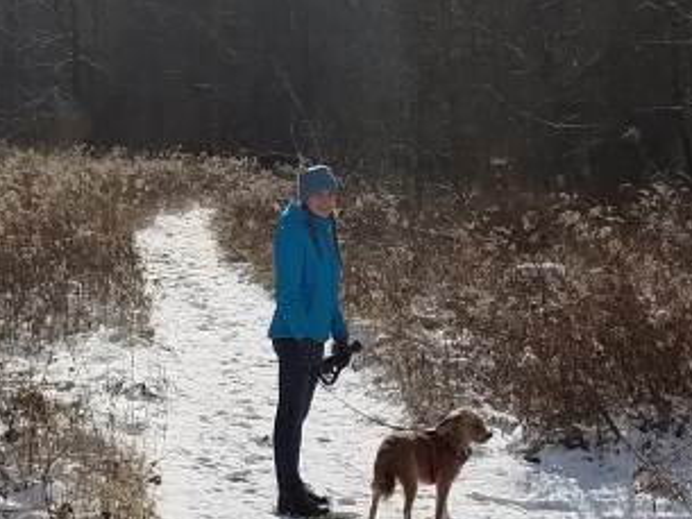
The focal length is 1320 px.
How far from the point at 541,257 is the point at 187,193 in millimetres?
16665

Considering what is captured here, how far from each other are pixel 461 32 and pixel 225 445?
18.3 meters

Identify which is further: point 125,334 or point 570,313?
point 125,334

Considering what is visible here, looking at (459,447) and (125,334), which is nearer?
(459,447)

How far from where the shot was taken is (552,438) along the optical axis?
7.27 metres

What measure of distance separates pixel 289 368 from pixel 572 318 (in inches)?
102

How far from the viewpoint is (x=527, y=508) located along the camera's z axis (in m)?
6.31

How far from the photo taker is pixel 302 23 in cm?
4542

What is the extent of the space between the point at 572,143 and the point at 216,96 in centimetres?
2421

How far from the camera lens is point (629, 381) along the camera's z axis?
24.4 ft

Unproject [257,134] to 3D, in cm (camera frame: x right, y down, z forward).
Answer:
(-304, -427, 4545)

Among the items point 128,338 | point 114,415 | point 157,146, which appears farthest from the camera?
point 157,146

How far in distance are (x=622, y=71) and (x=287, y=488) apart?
19.0m

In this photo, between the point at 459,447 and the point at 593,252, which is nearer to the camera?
the point at 459,447

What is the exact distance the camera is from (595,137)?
23875mm

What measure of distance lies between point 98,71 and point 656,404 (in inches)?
1714

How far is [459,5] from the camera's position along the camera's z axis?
24.9 m

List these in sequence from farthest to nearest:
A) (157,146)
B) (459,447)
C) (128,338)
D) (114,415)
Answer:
(157,146), (128,338), (114,415), (459,447)

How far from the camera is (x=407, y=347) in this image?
381 inches

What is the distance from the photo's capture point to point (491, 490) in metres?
6.64

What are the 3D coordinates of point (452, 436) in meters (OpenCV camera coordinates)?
(0.48, 0.80, 5.95)

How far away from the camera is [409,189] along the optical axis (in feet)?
74.0

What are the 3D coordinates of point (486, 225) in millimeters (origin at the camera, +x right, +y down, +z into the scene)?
(1573, -378, 14796)
